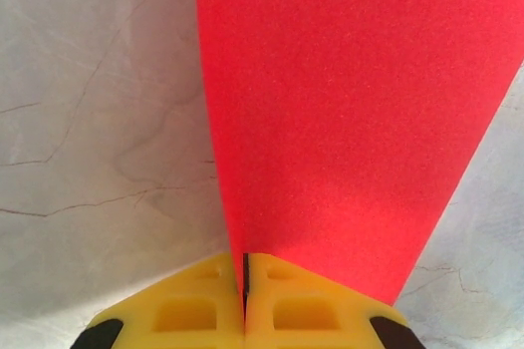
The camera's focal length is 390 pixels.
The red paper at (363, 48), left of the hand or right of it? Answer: right
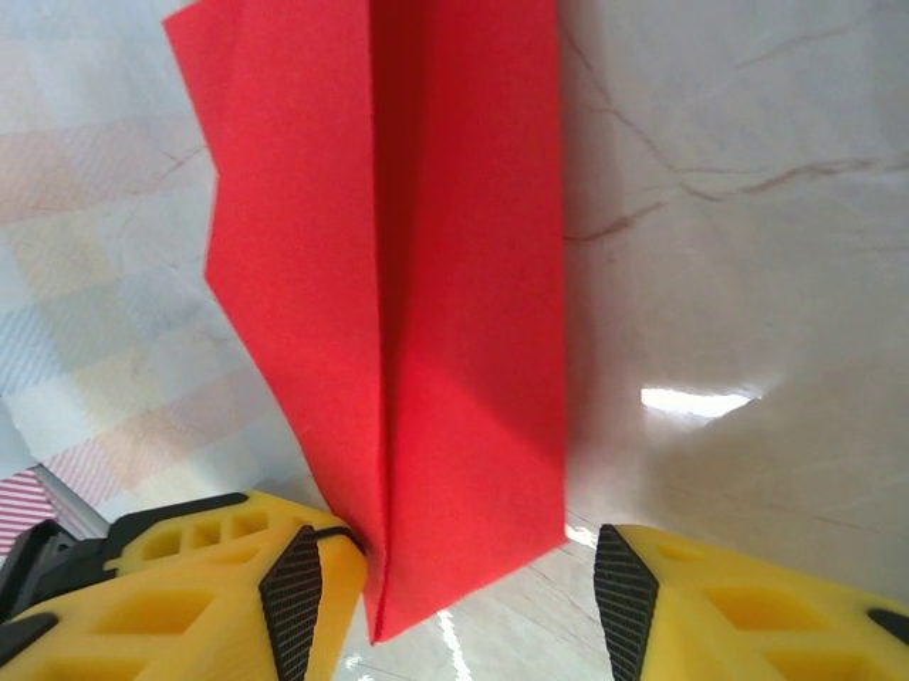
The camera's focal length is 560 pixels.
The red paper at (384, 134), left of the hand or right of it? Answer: left
